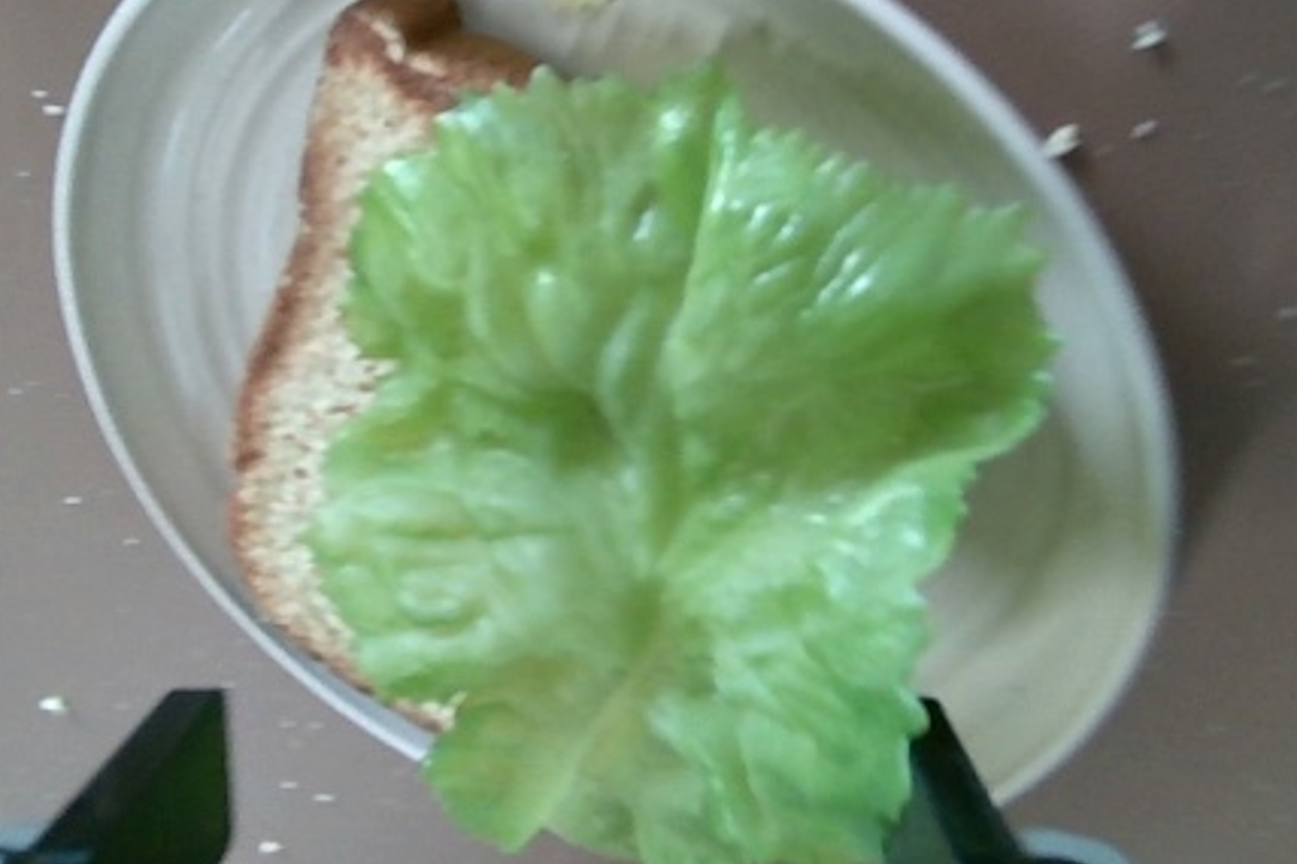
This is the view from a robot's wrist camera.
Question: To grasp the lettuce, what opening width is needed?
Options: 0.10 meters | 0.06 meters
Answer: 0.06 meters

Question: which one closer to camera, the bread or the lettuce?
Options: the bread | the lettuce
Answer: the lettuce

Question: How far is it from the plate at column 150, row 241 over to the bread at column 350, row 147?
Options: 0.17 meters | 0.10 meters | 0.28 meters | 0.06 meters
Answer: 0.06 meters

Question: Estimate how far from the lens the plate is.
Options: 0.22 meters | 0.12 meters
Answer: 0.22 meters

